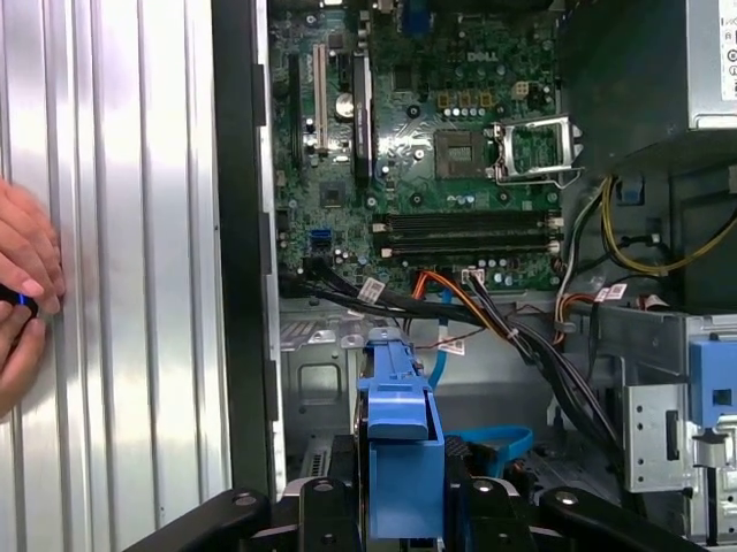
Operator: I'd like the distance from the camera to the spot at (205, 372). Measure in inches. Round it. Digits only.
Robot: 16
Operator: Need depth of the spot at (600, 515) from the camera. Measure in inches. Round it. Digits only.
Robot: 4
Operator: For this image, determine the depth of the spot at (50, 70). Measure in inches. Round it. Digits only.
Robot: 16
